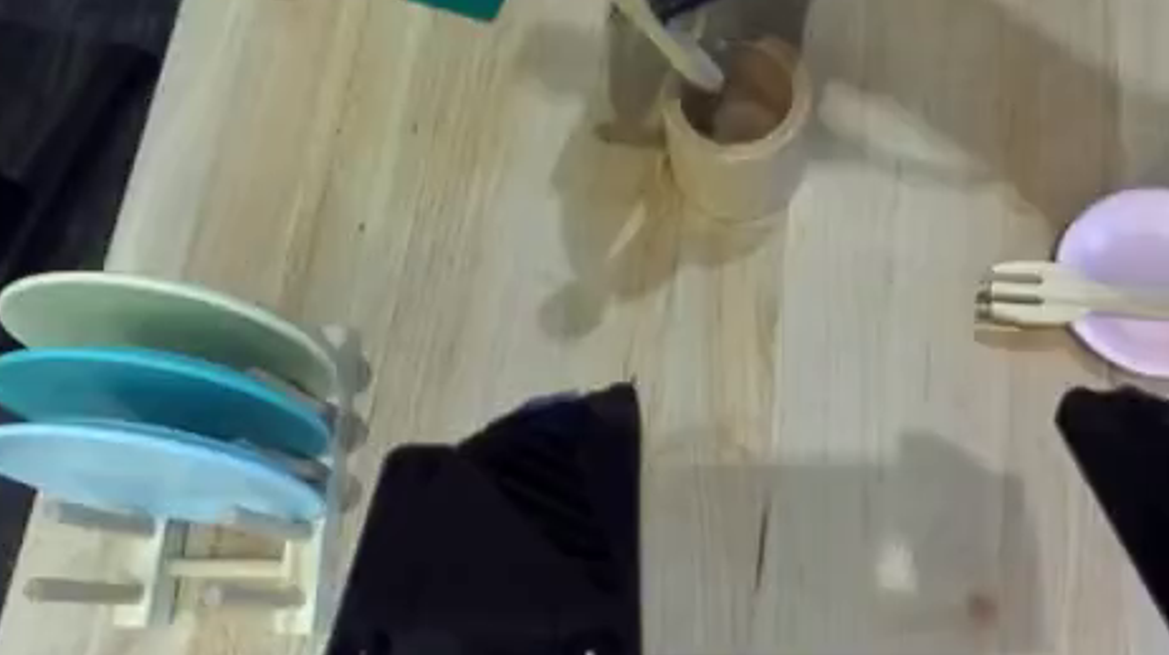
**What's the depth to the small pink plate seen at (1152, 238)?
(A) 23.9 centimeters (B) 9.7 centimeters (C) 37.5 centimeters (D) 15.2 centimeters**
(C) 37.5 centimeters

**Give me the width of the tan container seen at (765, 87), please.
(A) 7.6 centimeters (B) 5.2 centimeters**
(B) 5.2 centimeters

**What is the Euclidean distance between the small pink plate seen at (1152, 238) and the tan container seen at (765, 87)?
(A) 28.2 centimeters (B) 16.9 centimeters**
(B) 16.9 centimeters

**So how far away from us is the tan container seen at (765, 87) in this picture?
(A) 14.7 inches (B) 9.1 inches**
(A) 14.7 inches

